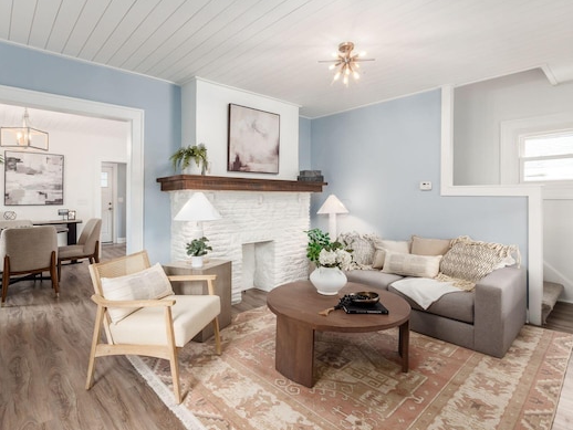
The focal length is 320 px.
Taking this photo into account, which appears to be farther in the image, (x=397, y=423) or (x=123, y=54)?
(x=123, y=54)

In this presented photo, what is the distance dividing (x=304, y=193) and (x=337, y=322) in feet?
9.42

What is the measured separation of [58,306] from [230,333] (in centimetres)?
224

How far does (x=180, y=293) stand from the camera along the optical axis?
3.06 metres

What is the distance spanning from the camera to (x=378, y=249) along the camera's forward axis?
3964 millimetres

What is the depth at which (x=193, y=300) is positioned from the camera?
8.33 ft

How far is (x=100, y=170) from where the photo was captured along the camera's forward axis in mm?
7020

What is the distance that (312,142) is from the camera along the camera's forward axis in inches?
219

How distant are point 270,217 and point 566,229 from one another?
3.62 meters

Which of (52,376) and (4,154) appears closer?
(52,376)

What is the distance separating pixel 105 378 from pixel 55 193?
5660 mm

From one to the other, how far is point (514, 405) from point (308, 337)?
131 centimetres

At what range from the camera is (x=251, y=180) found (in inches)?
155

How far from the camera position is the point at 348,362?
8.28ft

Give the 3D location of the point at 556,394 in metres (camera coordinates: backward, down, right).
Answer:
(-2.15, 1.16, 1.74)

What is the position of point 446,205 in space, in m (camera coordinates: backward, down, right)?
(-3.98, -0.13, 1.94)

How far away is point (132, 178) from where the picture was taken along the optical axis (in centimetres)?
356

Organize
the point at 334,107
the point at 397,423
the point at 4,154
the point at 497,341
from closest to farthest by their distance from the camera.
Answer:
the point at 397,423
the point at 497,341
the point at 334,107
the point at 4,154

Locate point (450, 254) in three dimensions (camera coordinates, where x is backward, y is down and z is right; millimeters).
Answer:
(-3454, 416, 1727)

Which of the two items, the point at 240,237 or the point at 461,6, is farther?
the point at 240,237

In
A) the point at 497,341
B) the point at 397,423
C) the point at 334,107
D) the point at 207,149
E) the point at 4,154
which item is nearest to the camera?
the point at 397,423

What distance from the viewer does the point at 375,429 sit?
1796mm

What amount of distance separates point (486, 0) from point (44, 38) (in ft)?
11.5
